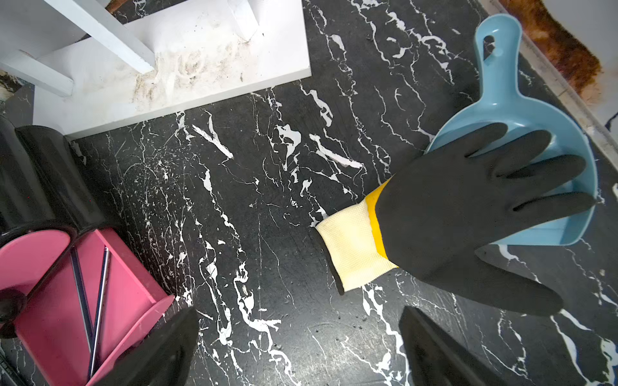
How much should the hand move up or down, in its own frame, to line up with the blue scoop at 526,114?
6.1 centimetres up
Depth estimate for the black rubber glove at 458,200, please.
20.3 centimetres
Figure out whether the blue scoop at 526,114 lies left or right of the hand.
Right
How far must the arm move sideways so the gripper is aligned with the black rubber glove at 458,200?
14.7 centimetres right
